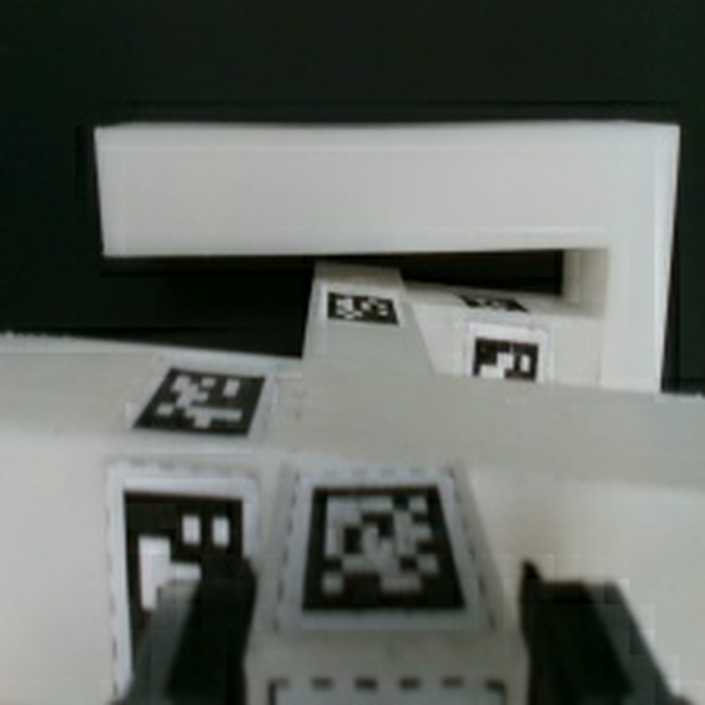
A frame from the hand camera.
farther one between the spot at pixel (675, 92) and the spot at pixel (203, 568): the spot at pixel (675, 92)
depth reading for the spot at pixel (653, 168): 14.6 cm
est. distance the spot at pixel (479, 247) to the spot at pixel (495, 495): 7.3 cm
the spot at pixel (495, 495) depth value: 8.2 cm
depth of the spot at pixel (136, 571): 8.6 cm
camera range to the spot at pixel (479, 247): 14.8 cm
